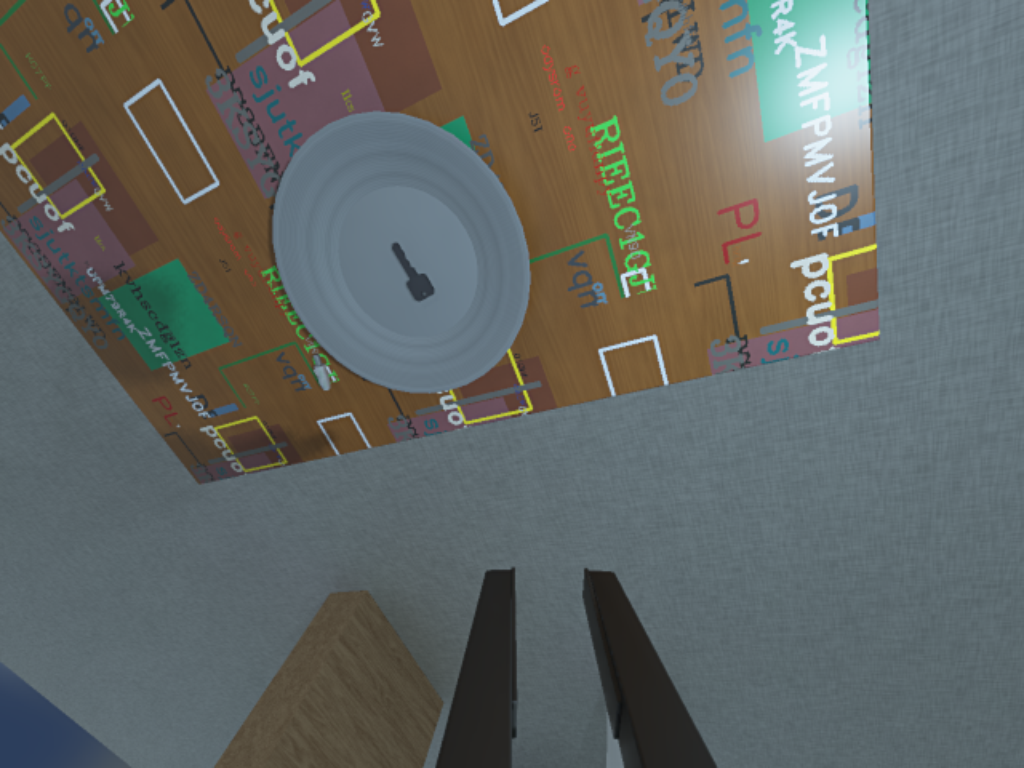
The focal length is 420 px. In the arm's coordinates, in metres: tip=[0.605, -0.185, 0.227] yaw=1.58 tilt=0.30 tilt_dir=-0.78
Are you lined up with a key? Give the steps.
Key: at (415, 277)
Going straight down, the gripper lands at: (595, 295)
Offset right in the image ≈ -0.139 m
Offset up in the image ≈ 0.006 m
Image right, in the arm's axes = (cos(yaw), sin(yaw)) = (cos(1.58), sin(1.58)) = (-0.009, 1.000)
Image up, in the arm's axes = (-sin(yaw), cos(yaw)) = (-1.000, -0.009)
Move = offset right × image right + offset up × image up = -0.139 × (-0.009, 1.000) + 0.006 × (-1.000, -0.009) = (-0.005, -0.139) m
New position = tip + move = (0.605, -0.185) + (-0.005, -0.139) = (0.600, -0.324) m
Distance to move = √((-0.005)² + (-0.139)²) = 0.139 m
Lined up (within 0.02 m)? 0.139 ≥ 0.02, so no
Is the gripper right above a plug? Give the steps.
Plug: at (322, 373)
Going straight down, the gripper lands at: (595, 295)
Offset right in the image ≈ -0.240 m
Offset up in the image ≈ -0.088 m
Image right, in the arm's axes = (cos(yaw), sin(yaw)) = (cos(1.58), sin(1.58)) = (-0.009, 1.000)
Image up, in the arm's axes = (-sin(yaw), cos(yaw)) = (-1.000, -0.009)
Move = offset right × image right + offset up × image up = -0.240 × (-0.009, 1.000) + (-0.088) × (-1.000, -0.009) = (0.090, -0.239) m
New position = tip + move = (0.605, -0.185) + (0.090, -0.239) = (0.695, -0.424) m
Distance to move = √(0.090² + (-0.239)²) = 0.255 m
Lined up (within 0.02 m)? 0.255 ≥ 0.02, so no
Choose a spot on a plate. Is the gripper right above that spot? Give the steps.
Plate: at (437, 231)
Going straight down, the gripper lands at: (595, 295)
Offset right in the image ≈ -0.120 m
Offset up in the image ≈ 0.041 m
Image right, in the arm's axes = (cos(yaw), sin(yaw)) = (cos(1.58), sin(1.58)) = (-0.009, 1.000)
Image up, in the arm's axes = (-sin(yaw), cos(yaw)) = (-1.000, -0.009)
Move = offset right × image right + offset up × image up = -0.120 × (-0.009, 1.000) + 0.041 × (-1.000, -0.009) = (-0.040, -0.120) m
New position = tip + move = (0.605, -0.185) + (-0.040, -0.120) = (0.565, -0.305) m
Distance to move = √((-0.040)² + (-0.120)²) = 0.126 m
Lined up (within 0.02 m)? 0.126 ≥ 0.02, so no
